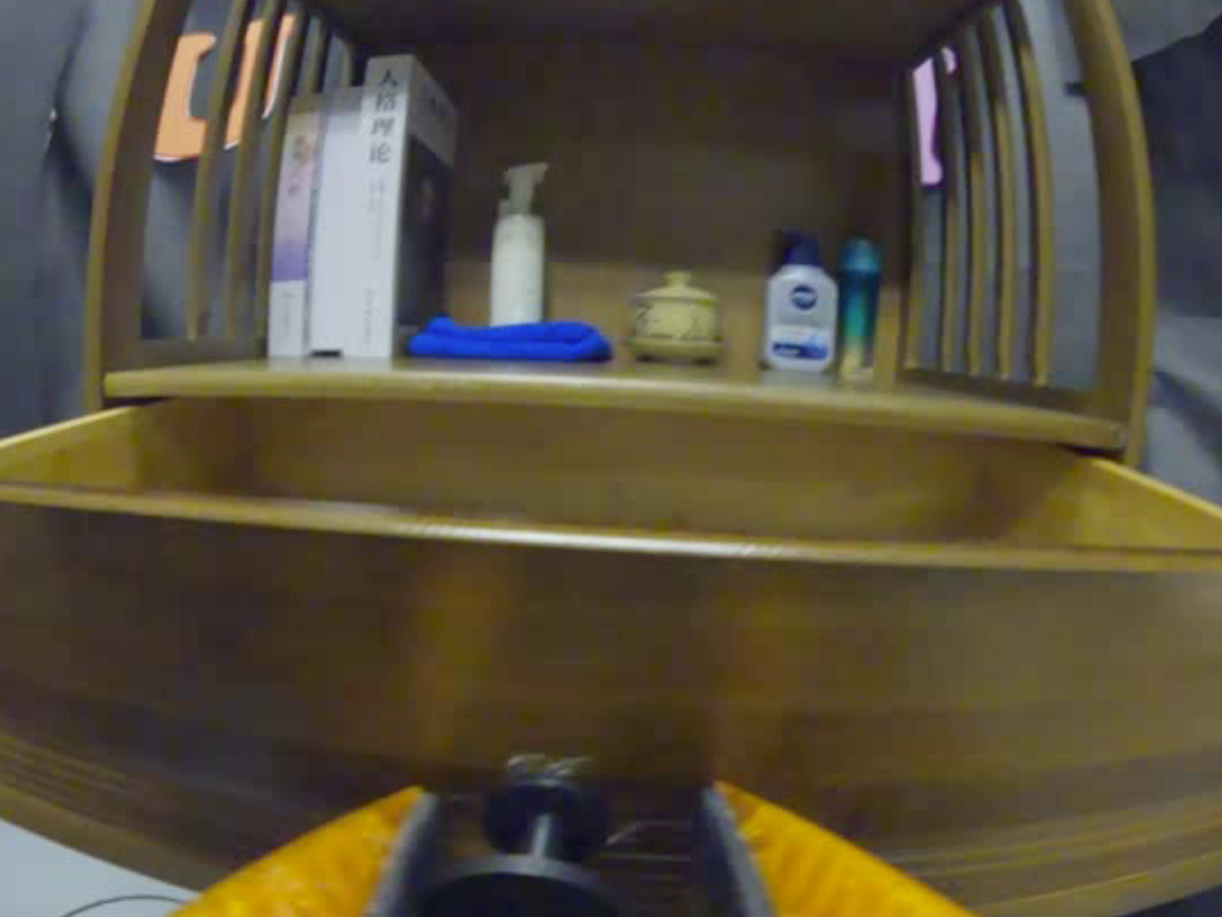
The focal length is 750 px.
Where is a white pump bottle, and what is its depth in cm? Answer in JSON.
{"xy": [518, 249], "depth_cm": 59.7}
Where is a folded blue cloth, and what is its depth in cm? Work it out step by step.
Pixel: (509, 341)
Edge pixels: (409, 339), (609, 343)
Apparent size = √((609 - 409)² + (343 - 339)²) = 200 px
Physical size ≈ 14.6 cm
Depth = focal length × physical size / apparent size = 750 × 14.6 / 200 = 54.8 cm
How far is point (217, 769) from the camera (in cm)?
15.1
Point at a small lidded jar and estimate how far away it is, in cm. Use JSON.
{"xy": [675, 320], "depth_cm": 57.6}
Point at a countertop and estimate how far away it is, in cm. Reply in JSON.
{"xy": [609, 391], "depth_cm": 32.2}
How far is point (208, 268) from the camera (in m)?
0.426
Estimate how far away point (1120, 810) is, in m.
0.144
